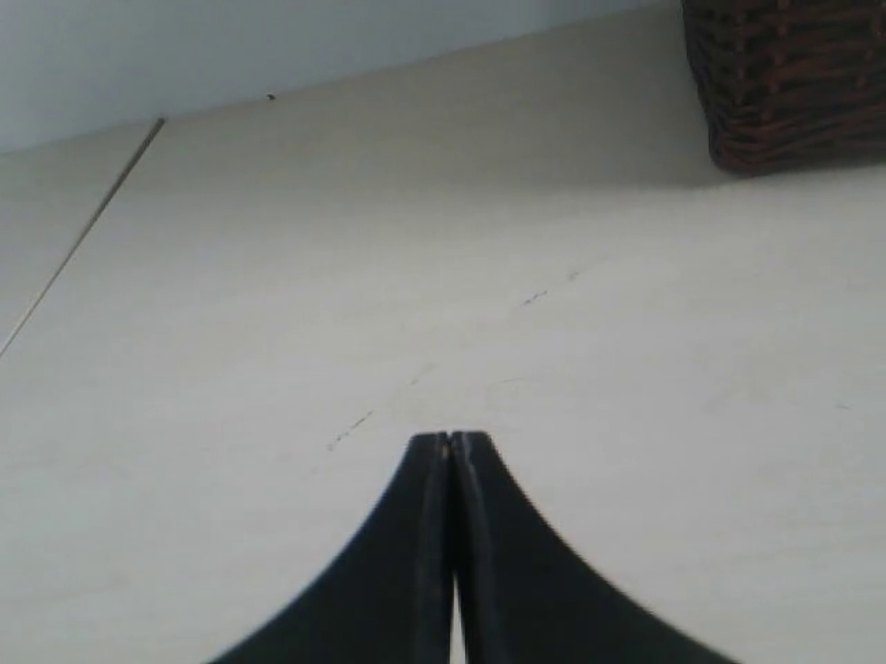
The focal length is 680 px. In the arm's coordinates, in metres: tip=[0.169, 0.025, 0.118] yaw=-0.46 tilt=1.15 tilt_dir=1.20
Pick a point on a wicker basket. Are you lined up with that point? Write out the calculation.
Wicker basket: at (789, 72)
Where the gripper would land if lowered vertically: below the image
Error right in the image ≈ 0.161 m
Error up in the image ≈ 0.267 m
Image right, in the arm's axes = (cos(yaw), sin(yaw)) = (cos(-0.46), sin(-0.46)) = (0.896, -0.444)
Image up, in the arm's axes = (-sin(yaw), cos(yaw)) = (0.444, 0.896)
Move = error right × image right + error up × image up = 0.161 × (0.896, -0.444) + 0.267 × (0.444, 0.896) = (0.263, 0.168) m
Target = tip + move = (0.169, 0.025) + (0.263, 0.168) = (0.432, 0.193) m
Distance to move = √(0.263² + 0.168²) = 0.312 m
Lined up (within 0.02 m)? 0.312 ≥ 0.02, so no
